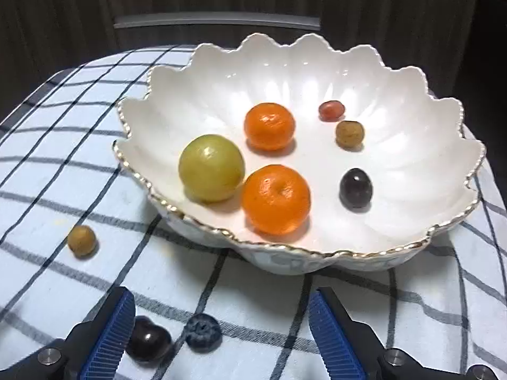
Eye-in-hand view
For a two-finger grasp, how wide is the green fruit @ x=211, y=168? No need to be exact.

about 2 inches

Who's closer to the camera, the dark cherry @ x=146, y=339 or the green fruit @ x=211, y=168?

the dark cherry

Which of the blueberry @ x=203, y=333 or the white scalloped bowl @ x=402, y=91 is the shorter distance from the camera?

the blueberry

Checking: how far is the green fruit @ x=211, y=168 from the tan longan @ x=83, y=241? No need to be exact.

about 4 inches

